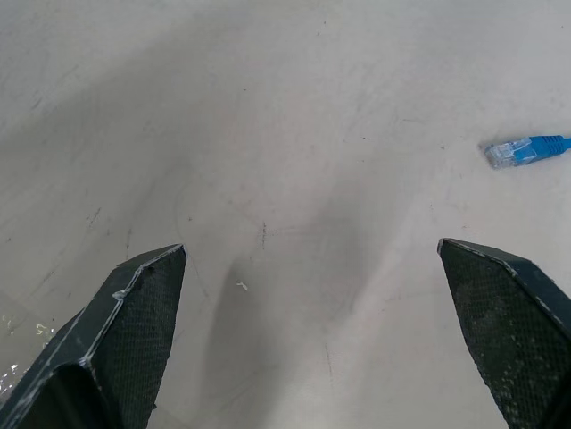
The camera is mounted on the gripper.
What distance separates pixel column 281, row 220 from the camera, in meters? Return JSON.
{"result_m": 0.134}

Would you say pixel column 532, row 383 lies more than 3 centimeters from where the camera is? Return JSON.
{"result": true}

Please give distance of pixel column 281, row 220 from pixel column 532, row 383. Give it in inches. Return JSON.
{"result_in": 3.5}

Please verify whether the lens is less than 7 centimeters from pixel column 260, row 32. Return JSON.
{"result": false}

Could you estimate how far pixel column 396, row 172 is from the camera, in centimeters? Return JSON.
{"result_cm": 15.1}

